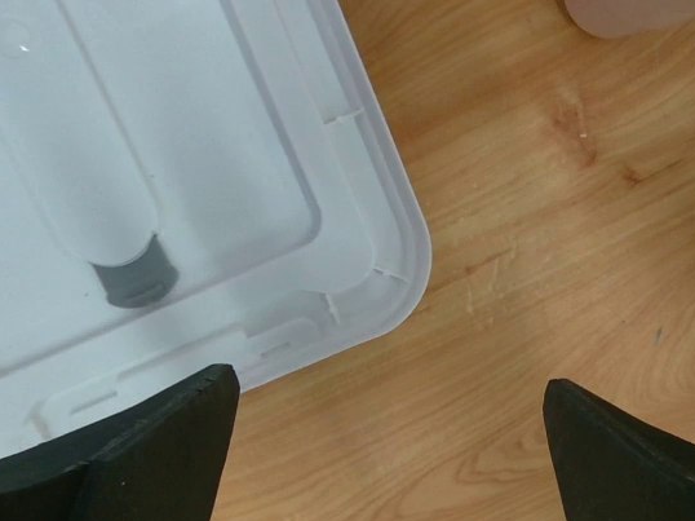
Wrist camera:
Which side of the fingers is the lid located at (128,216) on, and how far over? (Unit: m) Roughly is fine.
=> left by 0.10
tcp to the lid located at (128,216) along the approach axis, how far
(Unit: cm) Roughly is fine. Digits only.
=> 8
